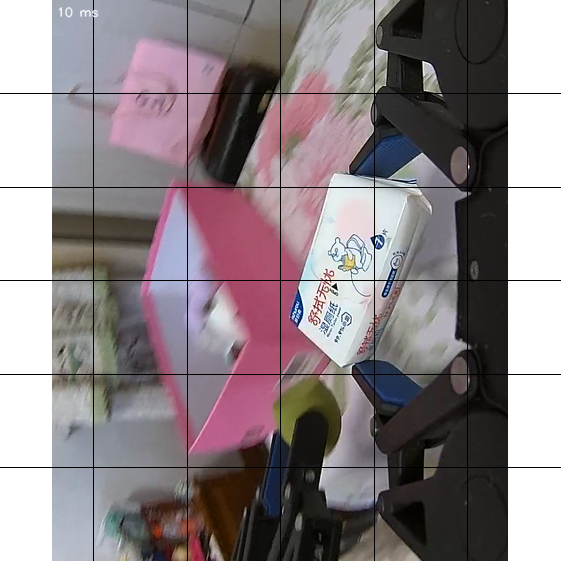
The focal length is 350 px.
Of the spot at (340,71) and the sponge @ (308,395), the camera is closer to the sponge @ (308,395).
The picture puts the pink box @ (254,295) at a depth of 31 cm.
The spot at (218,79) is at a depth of 81 cm.
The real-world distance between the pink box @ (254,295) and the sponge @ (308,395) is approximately 13 cm.
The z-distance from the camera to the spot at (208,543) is 97 cm.
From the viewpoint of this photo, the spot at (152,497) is 128 cm away.
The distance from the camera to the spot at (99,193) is 101 cm.
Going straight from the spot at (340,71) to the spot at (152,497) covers 164 cm.
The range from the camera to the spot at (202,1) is 79 cm.
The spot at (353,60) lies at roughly 33 cm from the camera.
